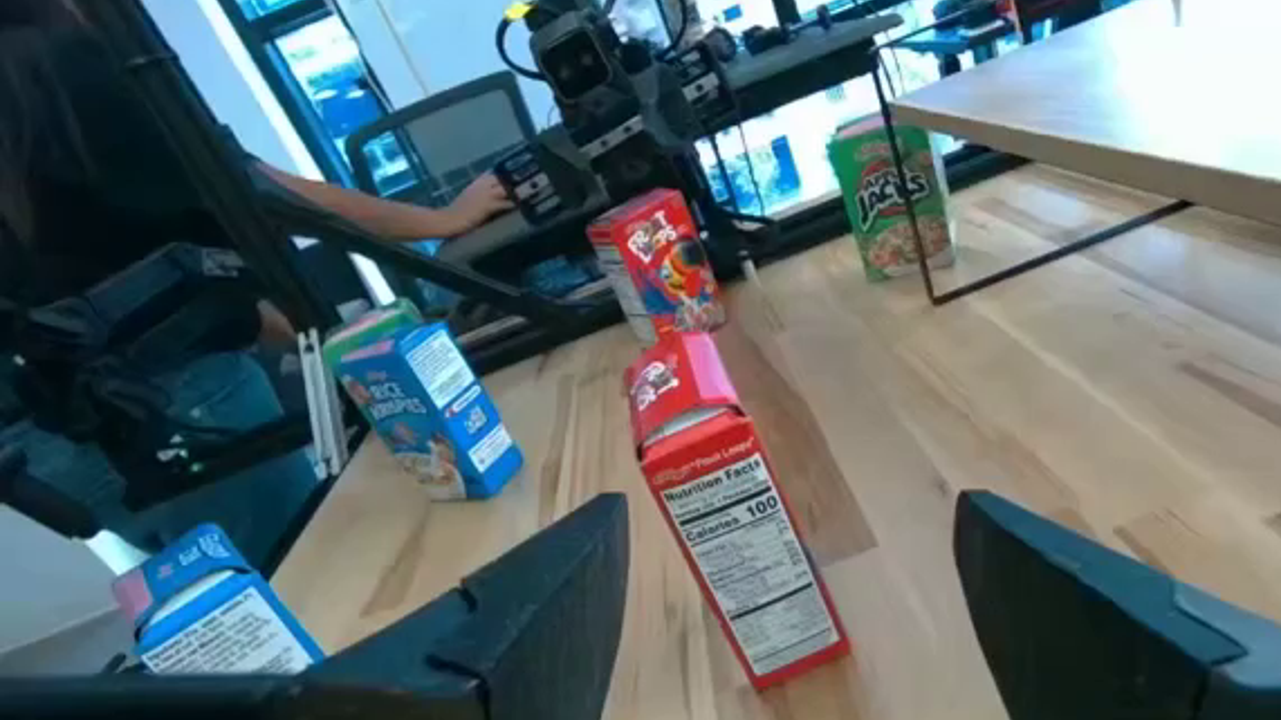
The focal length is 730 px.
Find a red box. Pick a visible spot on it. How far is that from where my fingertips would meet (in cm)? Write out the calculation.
Where the fingertips would meet: pixel (803, 520), depth ≈ 10.9 cm
Red box: pixel (644, 241), depth ≈ 58.2 cm
Forward = object depth − fingertip depth = 58.2 − 10.9 = 47.3 cm
Right of the fingertips ≈ -8.0 cm
Down from the fingertips ≈ -14.2 cm
Straight-line distance = √(forward² + right² + down²) = √(47.3² + (-8.0)² + (-14.2)²) = 50.0 cm
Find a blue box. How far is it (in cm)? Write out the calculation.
Location: (407, 375)
Edges: (383, 339), (481, 497)
Span in the image = √((481 − 383)² + (497 − 339)²) = 186 px
True span ≈ 12.6 cm
Distance from the camera = focal length × true span ÷ span in the image = 730 × 12.6 ÷ 186 = 49.5 cm
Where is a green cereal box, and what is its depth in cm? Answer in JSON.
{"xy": [860, 151], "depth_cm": 54.8}
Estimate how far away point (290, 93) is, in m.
3.213
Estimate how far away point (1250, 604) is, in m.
0.250
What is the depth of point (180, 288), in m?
0.724
